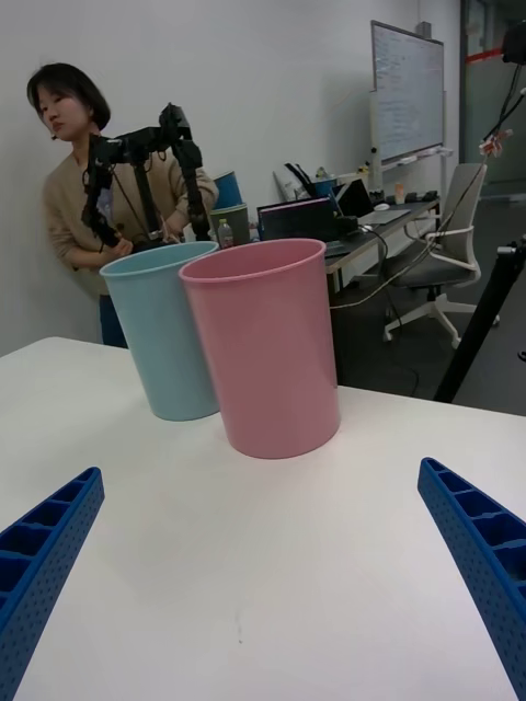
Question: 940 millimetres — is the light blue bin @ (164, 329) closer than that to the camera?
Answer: yes

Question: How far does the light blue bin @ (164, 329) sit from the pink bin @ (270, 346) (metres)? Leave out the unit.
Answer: 0.172

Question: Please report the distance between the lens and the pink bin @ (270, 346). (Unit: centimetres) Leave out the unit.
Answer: 43.8

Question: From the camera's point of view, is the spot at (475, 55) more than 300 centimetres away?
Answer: yes

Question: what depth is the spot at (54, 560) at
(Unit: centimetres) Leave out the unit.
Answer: 11.4

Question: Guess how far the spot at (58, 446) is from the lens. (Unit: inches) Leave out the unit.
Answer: 23.6

